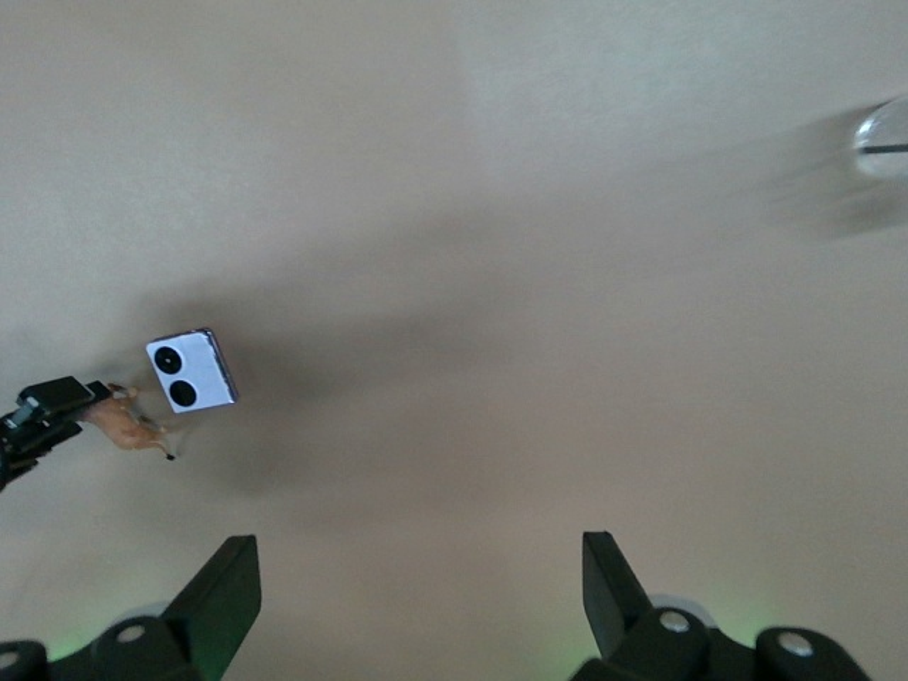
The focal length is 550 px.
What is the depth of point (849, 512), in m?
0.556
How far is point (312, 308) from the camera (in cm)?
55.6
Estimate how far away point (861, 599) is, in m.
0.589
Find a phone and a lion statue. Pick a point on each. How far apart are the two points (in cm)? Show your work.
Phone: at (190, 373), depth ≈ 58.1 cm
Lion statue: at (128, 424), depth ≈ 59.5 cm
Difference across the image ≈ 9.5 cm
Depth difference = 59.5 - 58.1 = 1.4 cm
Total distance = √(difference across the image² + depth difference²) = √(9.5² + 1.4²) = 9.6 cm
